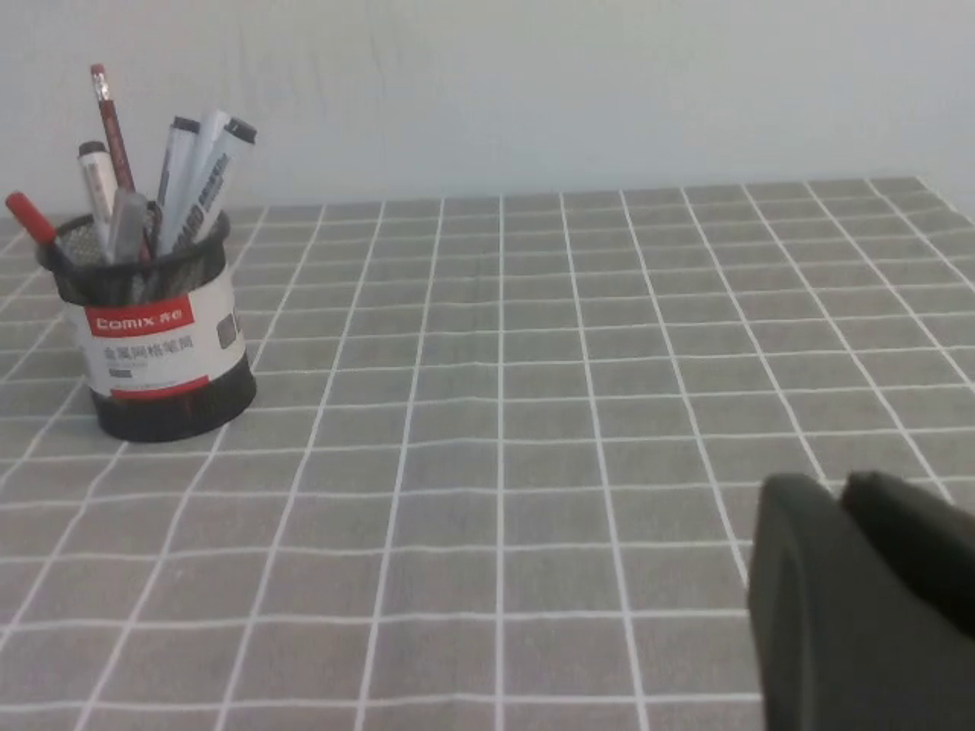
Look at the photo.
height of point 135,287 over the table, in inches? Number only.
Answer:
3.4
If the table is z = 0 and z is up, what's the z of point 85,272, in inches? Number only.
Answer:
3.8
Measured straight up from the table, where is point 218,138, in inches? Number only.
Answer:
5.3
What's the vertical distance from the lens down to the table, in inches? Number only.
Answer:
10.3
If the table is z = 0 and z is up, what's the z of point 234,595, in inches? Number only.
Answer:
0.0
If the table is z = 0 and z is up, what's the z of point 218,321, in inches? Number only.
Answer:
2.2
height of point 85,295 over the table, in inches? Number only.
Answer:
3.3
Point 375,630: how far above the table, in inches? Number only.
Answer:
0.0
